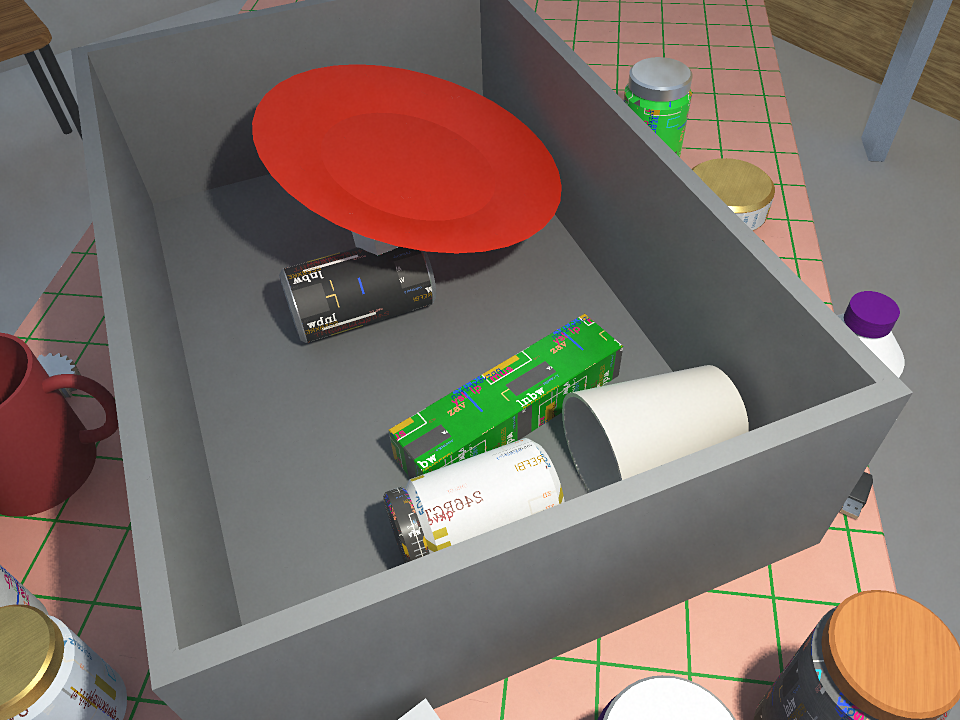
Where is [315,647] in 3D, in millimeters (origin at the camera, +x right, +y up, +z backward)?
(-76, -132, -362)

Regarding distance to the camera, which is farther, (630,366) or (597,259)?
(597,259)

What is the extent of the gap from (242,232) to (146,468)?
42.8 centimetres

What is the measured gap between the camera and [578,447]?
58.7 centimetres

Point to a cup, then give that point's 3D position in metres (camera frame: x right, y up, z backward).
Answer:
(649,422), at (0.111, -0.041, -0.514)

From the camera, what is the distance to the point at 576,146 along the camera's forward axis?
0.691 metres

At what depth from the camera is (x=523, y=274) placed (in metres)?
0.733

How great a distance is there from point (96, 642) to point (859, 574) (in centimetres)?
51.3

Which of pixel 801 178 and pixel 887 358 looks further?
pixel 801 178

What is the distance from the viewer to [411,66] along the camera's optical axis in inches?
32.40

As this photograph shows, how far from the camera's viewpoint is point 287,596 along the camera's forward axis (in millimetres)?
533

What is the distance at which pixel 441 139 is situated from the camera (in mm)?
711

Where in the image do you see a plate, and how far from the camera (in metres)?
[406,158], 0.676 metres

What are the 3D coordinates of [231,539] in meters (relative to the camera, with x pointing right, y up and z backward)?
(-0.178, -0.129, -0.563)

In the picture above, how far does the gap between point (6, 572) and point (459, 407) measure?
311mm

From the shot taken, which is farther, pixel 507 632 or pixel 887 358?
pixel 887 358

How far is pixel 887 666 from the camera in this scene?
350mm

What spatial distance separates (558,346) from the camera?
0.622 meters

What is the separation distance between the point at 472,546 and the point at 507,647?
0.396 ft
